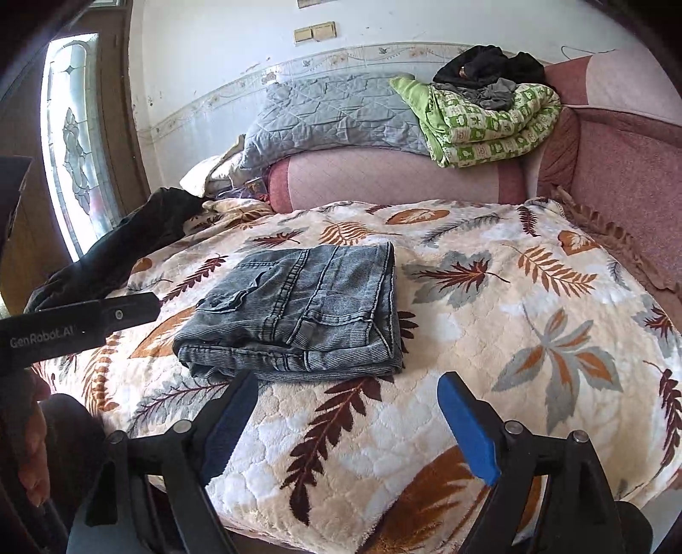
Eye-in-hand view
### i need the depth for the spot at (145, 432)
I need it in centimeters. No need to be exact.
19 cm

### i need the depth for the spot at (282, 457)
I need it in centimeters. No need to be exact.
17 cm

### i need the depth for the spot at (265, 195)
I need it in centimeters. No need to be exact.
79 cm

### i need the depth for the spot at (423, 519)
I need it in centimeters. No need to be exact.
12 cm

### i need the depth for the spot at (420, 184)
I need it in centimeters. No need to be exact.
65 cm

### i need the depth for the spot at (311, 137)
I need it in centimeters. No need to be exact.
65 cm

